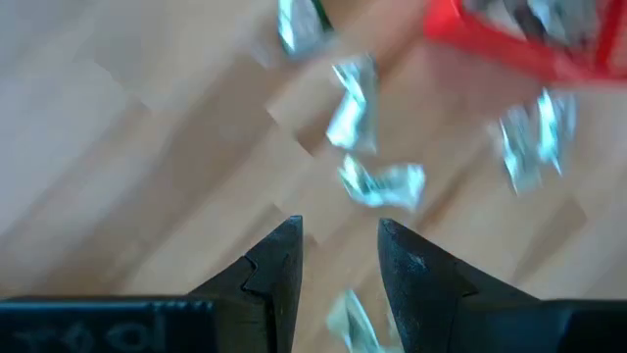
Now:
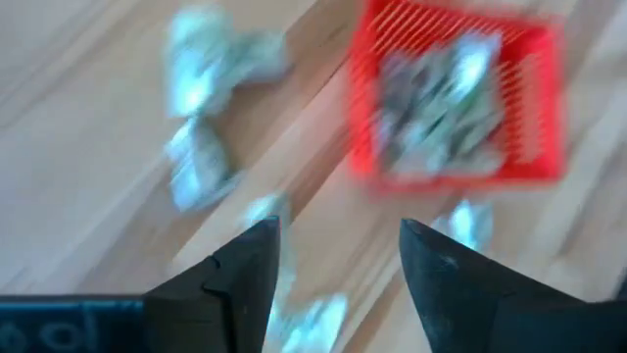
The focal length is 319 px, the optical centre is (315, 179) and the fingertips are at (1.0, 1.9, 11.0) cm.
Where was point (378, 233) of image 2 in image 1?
[457, 119]
